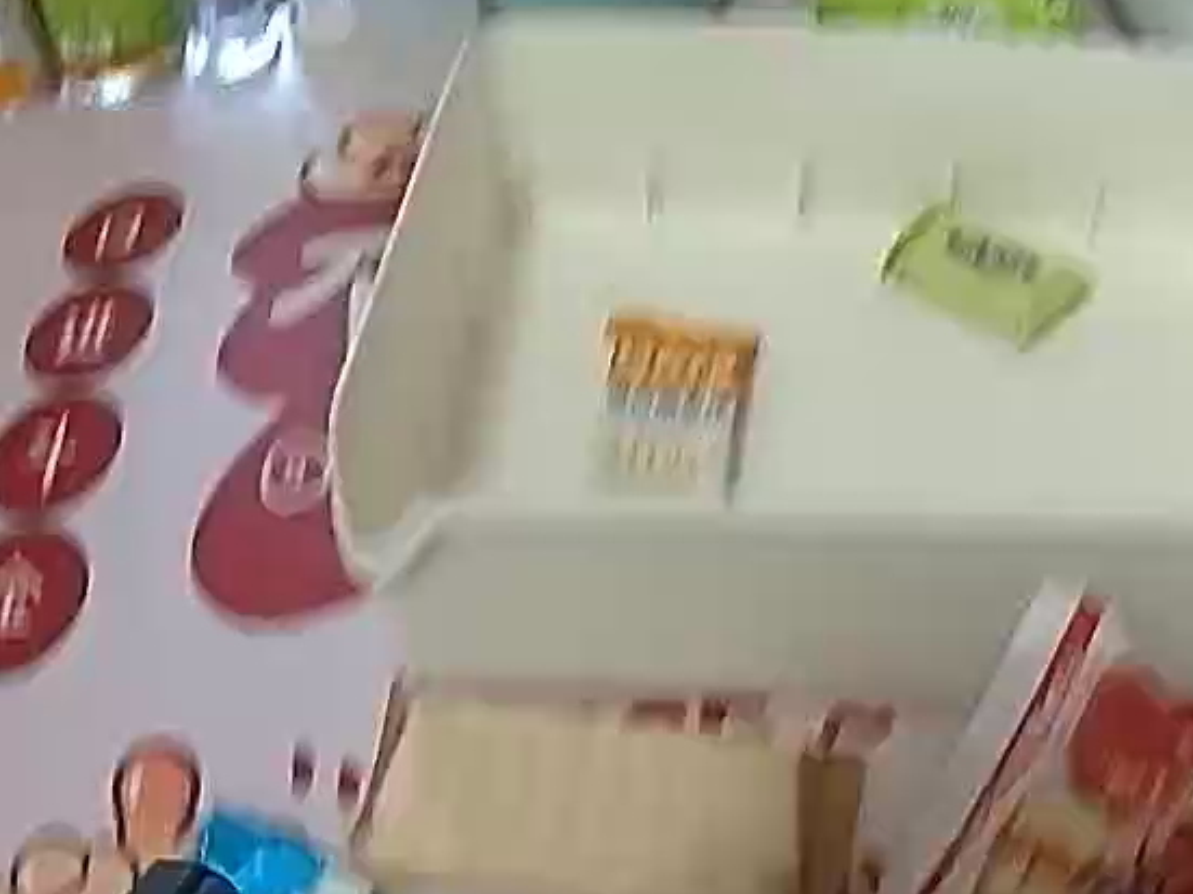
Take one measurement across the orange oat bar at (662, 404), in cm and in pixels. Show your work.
Real size ≈ 4.7 cm
Edges: (601, 399), (749, 413)
Size in the image = √((749 - 601)² + (413 - 399)²) = 149 px
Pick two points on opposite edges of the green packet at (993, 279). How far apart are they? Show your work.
Real size ≈ 7.4 cm
Edges: (894, 230), (1071, 317)
Size in the image = √((1071 - 894)² + (317 - 230)²) = 197 px
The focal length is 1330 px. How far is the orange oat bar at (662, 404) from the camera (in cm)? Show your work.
Depth = focal length × real size / size in the image = 1330 × 4.7 / 149 = 42.0 cm
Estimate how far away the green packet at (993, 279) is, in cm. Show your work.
Depth = focal length × real size / size in the image = 1330 × 7.4 / 197 = 50.0 cm
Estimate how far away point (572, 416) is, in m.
0.438
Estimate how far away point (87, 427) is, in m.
0.426
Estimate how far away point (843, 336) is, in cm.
47.1
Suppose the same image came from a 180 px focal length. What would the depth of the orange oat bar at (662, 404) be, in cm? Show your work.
Depth = focal length × real size / size in the image = 180 × 4.7 / 149 = 5.7 cm
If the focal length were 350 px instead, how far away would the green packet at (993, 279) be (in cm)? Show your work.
Depth = focal length × real size / size in the image = 350 × 7.4 / 197 = 13.1 cm
